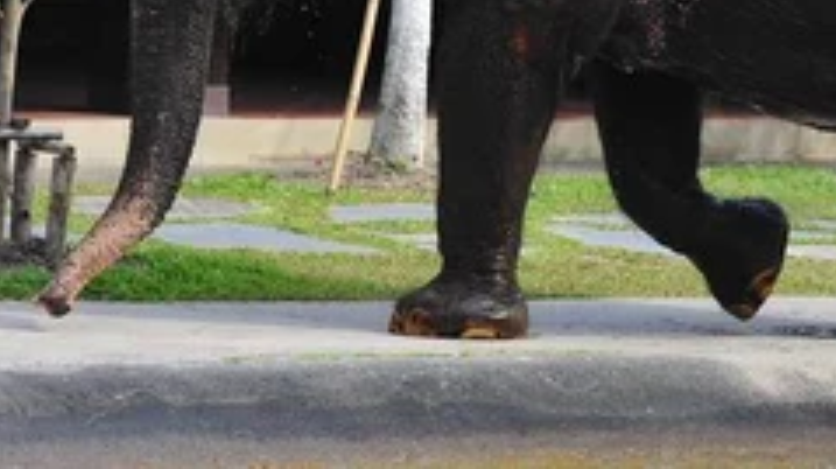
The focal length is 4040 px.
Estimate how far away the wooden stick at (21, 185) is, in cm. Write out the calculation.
Edge pixels: (26, 139), (18, 244)
Real size ≈ 28.6 cm
Apparent size = √((26 - 18)² + (244 - 139)²) = 105 px
Depth = focal length · real size / apparent size = 4040 · 28.6 / 105 = 1100.4 cm
